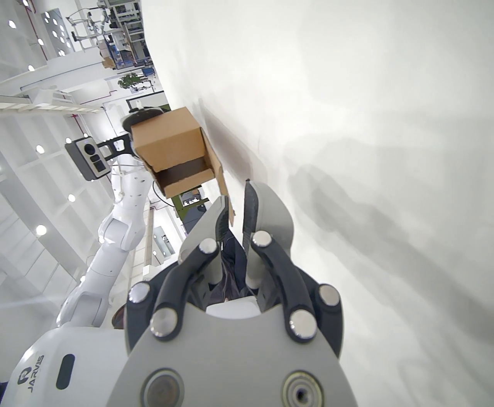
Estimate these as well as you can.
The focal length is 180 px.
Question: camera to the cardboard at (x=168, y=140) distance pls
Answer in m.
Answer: It's about 0.215 m away.

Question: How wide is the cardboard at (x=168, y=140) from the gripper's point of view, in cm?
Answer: 7.8 cm wide.

